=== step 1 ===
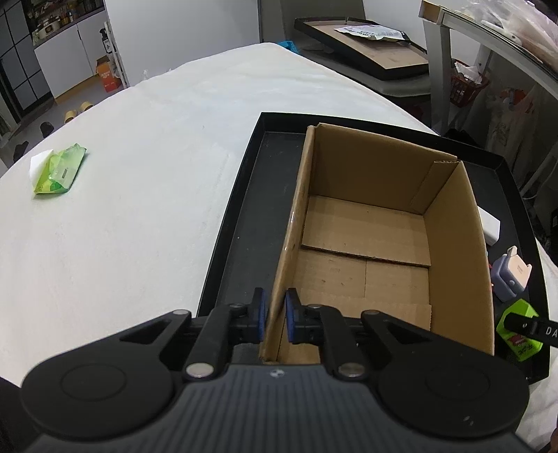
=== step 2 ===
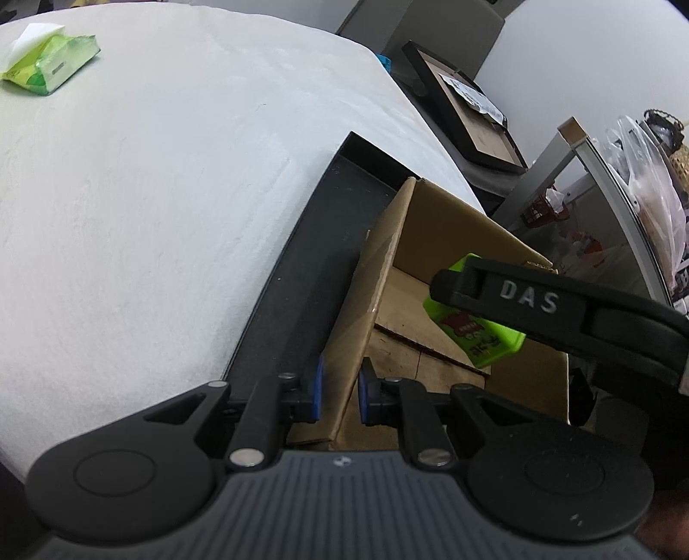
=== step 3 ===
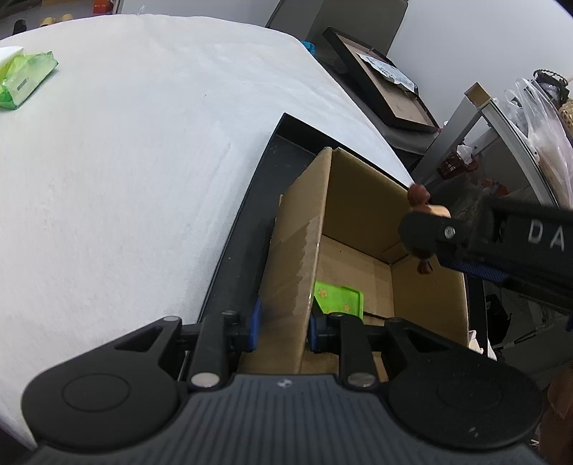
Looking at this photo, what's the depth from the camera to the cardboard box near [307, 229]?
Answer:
Approximately 0.145 m
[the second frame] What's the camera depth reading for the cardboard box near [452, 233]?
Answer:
Approximately 0.225 m
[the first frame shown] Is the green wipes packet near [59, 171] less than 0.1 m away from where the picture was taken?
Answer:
Nope
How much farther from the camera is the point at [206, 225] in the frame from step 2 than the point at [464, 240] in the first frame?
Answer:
0.044 m
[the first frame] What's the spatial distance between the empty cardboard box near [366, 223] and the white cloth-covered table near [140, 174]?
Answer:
Approximately 0.297 m
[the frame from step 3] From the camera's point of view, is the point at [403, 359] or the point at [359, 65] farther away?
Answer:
The point at [359, 65]
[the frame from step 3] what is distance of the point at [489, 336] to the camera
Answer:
Approximately 0.588 m
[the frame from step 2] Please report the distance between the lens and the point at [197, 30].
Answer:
Approximately 0.319 m
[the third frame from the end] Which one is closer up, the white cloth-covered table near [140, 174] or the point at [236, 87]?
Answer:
The white cloth-covered table near [140, 174]
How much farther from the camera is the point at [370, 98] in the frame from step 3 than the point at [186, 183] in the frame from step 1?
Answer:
0.241 m
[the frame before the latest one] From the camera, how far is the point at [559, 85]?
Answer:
Approximately 0.624 m
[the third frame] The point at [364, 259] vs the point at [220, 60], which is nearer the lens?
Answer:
The point at [364, 259]
